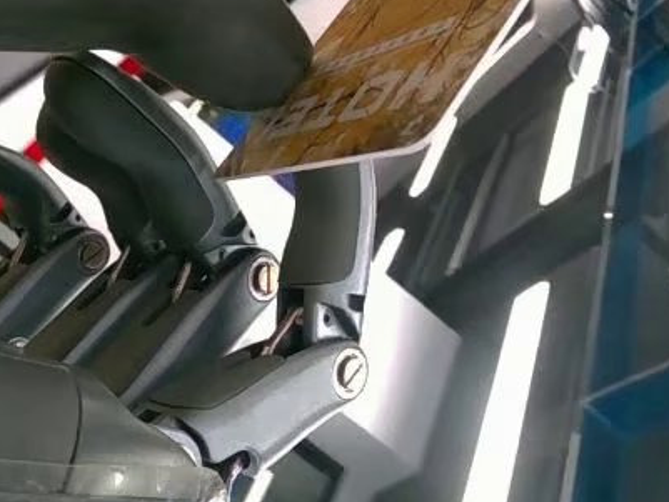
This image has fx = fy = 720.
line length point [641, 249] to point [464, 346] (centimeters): 102
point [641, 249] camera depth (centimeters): 278
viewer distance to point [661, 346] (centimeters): 240
